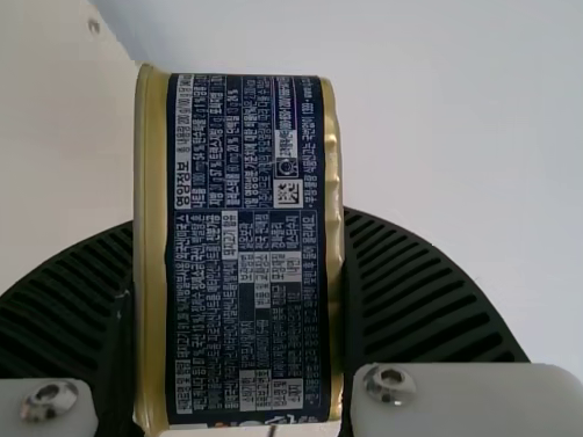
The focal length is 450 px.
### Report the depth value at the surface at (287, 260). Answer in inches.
about 4 in

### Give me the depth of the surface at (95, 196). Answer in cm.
about 48 cm

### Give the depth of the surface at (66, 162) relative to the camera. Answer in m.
about 0.45 m

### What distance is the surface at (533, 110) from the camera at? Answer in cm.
about 54 cm

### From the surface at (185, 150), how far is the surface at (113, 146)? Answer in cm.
about 45 cm

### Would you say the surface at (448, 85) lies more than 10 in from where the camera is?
yes

